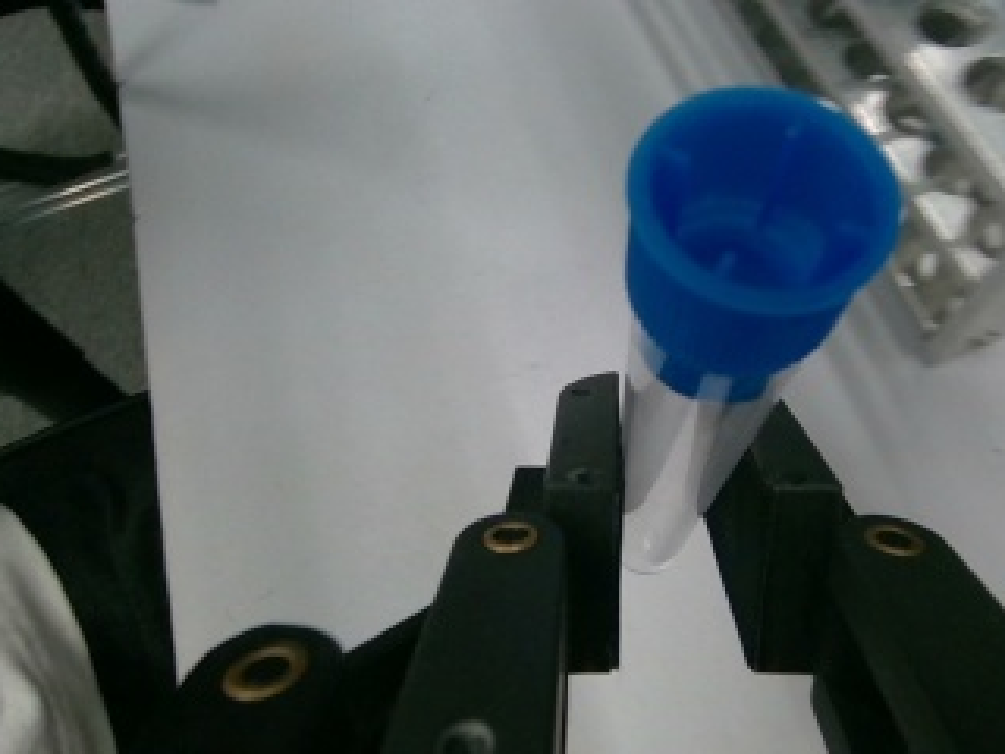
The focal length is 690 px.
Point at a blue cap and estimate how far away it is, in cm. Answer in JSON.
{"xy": [767, 208], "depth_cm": 5.2}
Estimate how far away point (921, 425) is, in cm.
21.0
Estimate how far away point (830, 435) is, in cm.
21.2
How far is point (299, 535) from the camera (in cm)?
22.0
